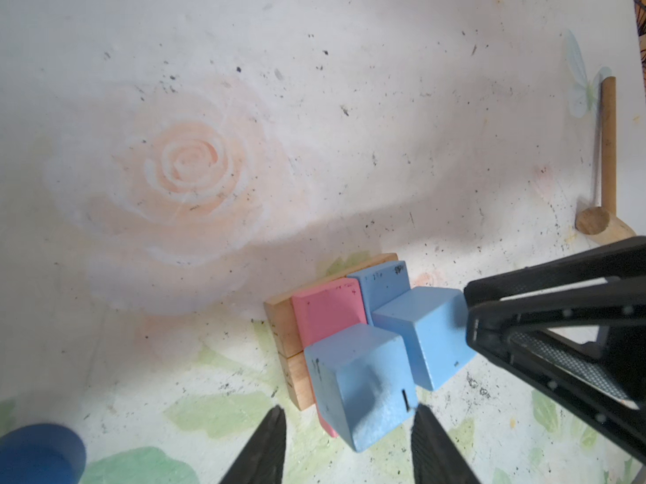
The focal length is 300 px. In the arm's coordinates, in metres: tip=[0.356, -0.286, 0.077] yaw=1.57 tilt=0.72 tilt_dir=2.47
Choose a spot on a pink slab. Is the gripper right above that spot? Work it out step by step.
Pink slab: pixel (327, 306)
Where the gripper would land: (333, 416)
Gap right in the image ≈ 0.008 m, ignoring height (the point only appears left of the landing spot because of the viewpoint)
Gap up in the image ≈ 0.033 m
Image right, in the arm's axes = (cos(yaw), sin(yaw)) = (cos(1.57), sin(1.57)) = (0.001, 1.000)
Image up, in the arm's axes = (-sin(yaw), cos(yaw)) = (-1.000, 0.001)
Move = gap right · image right + gap up · image up = 0.008 · (0.001, 1.000) + 0.033 · (-1.000, 0.001) = (-0.033, 0.008) m
Target = tip + move = (0.356, -0.286) + (-0.033, 0.008) = (0.323, -0.278) m
Distance to move = √((-0.033)² + 0.008²) = 0.034 m
Lined up (within 0.02 m)? 0.034 ≥ 0.02, so no
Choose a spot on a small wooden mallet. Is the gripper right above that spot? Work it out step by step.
Small wooden mallet: pixel (605, 160)
Where the gripper would land: (333, 416)
Gap right in the image ≈ 0.338 m
Gap up in the image ≈ 0.160 m
Image right, in the arm's axes = (cos(yaw), sin(yaw)) = (cos(1.57), sin(1.57)) = (0.001, 1.000)
Image up, in the arm's axes = (-sin(yaw), cos(yaw)) = (-1.000, 0.001)
Move = gap right · image right + gap up · image up = 0.338 · (0.001, 1.000) + 0.160 · (-1.000, 0.001) = (-0.160, 0.338) m
Target = tip + move = (0.356, -0.286) + (-0.160, 0.338) = (0.196, 0.052) m
Distance to move = √((-0.160)² + 0.338²) = 0.374 m
Lined up (within 0.02 m)? 0.374 ≥ 0.02, so no
